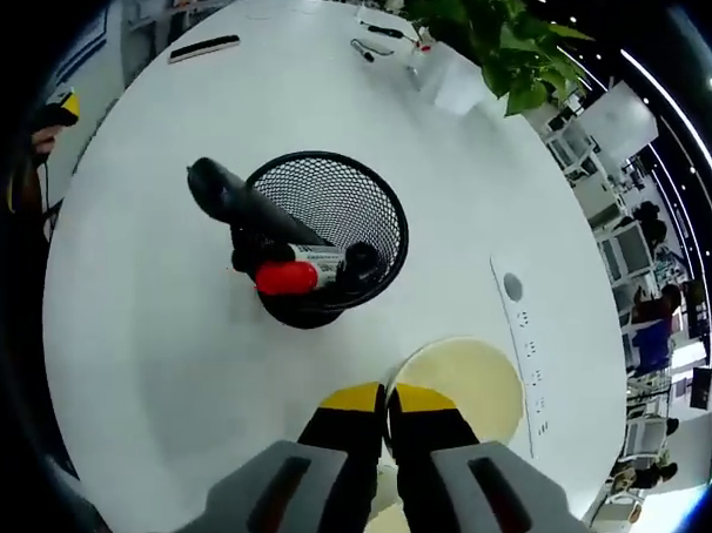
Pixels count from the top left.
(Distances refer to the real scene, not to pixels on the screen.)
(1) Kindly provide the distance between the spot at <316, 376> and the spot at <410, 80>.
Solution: Roughly 51.1 cm
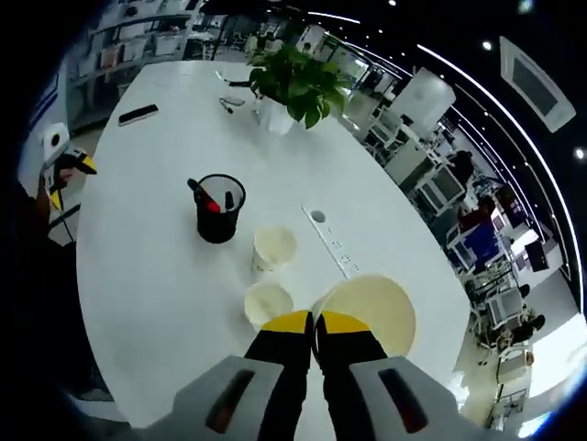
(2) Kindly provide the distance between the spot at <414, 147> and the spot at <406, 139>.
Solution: Roughly 17.6 cm
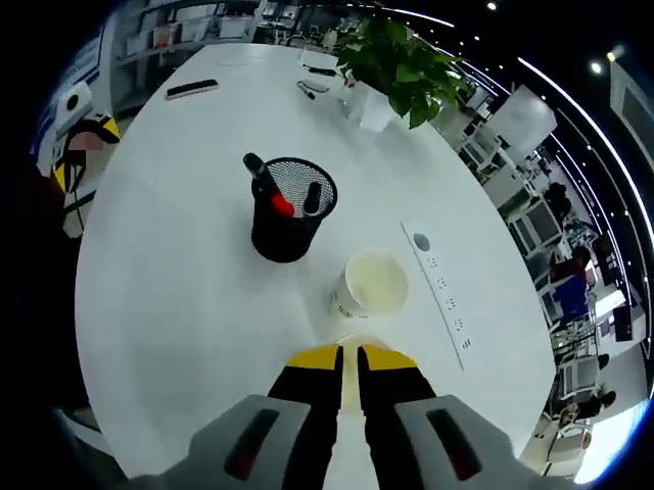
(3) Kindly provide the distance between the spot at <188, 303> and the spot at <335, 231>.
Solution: Roughly 19.9 cm
